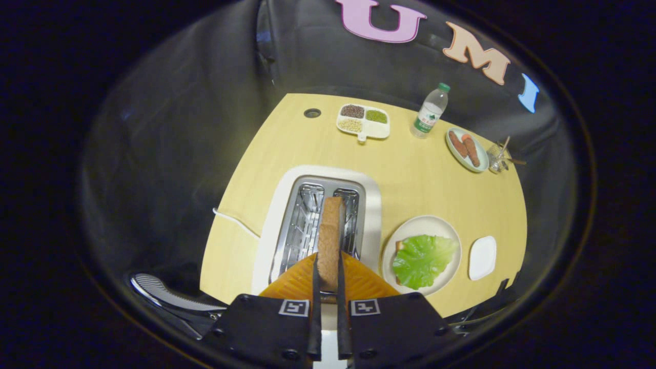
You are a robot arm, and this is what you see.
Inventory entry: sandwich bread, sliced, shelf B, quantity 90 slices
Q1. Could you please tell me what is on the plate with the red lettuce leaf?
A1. The leaf is green, not red.

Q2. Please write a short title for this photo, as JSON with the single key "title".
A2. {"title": "Gripper Holding Bread Over a Toaster"}

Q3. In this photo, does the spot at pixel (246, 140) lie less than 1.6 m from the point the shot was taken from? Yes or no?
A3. Yes

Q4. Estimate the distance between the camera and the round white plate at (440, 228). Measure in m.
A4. 0.316 m

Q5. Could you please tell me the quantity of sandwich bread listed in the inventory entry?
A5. 90 slices

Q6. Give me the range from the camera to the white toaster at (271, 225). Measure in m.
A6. 0.169 m

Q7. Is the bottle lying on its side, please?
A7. No, it's standing upright.

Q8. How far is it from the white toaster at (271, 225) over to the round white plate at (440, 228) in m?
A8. 0.347 m

